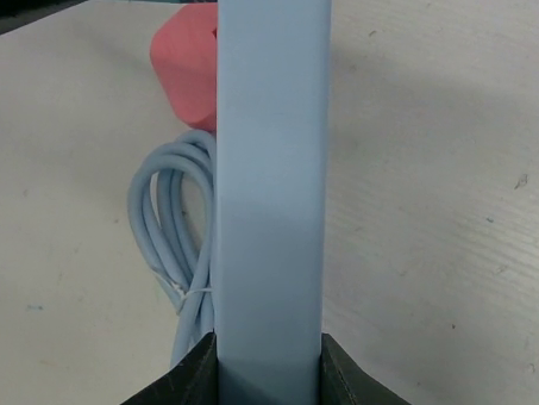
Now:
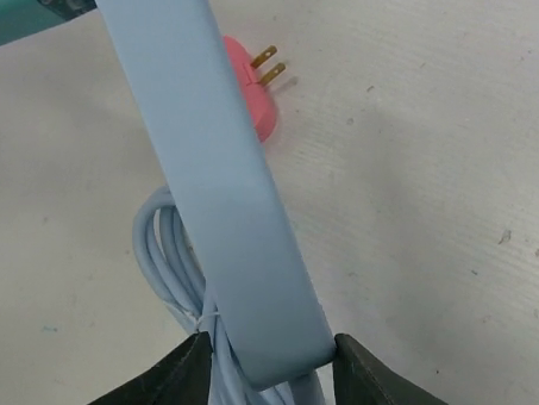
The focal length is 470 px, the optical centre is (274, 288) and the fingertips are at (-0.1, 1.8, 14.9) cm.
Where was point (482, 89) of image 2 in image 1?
[492, 28]
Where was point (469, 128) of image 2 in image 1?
[479, 68]
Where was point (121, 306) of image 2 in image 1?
[111, 279]
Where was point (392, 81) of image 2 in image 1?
[395, 24]
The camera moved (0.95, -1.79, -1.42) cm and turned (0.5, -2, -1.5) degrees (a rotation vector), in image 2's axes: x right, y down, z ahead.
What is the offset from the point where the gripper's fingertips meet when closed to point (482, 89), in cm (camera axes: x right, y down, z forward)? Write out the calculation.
Match in image 1: (492, 28)
Lens distortion: small
Without the rotation = (492, 28) rotated by (-0.5, 2, 1.5) degrees = (518, 35)
Parallax in y = 35 - 89 = -54 px
Pixels from centre = 35 - 288 = -253 px
Depth = (focal length · move down - pixels from centre · move ahead) / parallax = (470 · (-1.79) - (-253) · (-1.42)) / (-54) = (-841.3 - 359.26) / (-54) = -1200.56 / (-54) = 22.2 cm
Right of the camera = (x - centre x) · depth / focal length = (482 - 274) · 22.2 / 470 = 9.8 cm
Down from the camera = (y - centre y) · depth / focal length = (89 - 288) · 22.2 / 470 = -9.4 cm
From the fingertips = (right, down, depth) - fingertips = (9.8, -9.4, 22.2) - (-0.1, 1.8, 14.9) = (9.9, -11.2, 7.3) cm
Would the fingertips close on that exact spot? no
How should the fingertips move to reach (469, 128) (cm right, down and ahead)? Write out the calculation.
Match in image 1: (479, 68)
Lens distortion: small
Without the rotation = (479, 68) rotated by (-0.5, 2, 1.5) degrees = (504, 75)
Parallax in y = 75 - 128 = -53 px
Pixels from centre = 75 - 288 = -213 px
Depth = (focal length · move down - pixels from centre · move ahead) / parallax = (470 · (-1.79) - (-213) · (-1.42)) / (-53) = (-841.3 - 302.46) / (-53) = -1143.76 / (-53) = 21.6 cm
Right of the camera = (x - centre x) · depth / focal length = (469 - 274) · 21.6 / 470 = 9.0 cm
Down from the camera = (y - centre y) · depth / focal length = (128 - 288) · 21.6 / 470 = -7.4 cm
From the fingertips = (right, down, depth) - fingertips = (9.0, -7.4, 21.6) - (-0.1, 1.8, 14.9) = (9.1, -9.2, 6.7) cm
Would the fingertips close on that exact spot? no
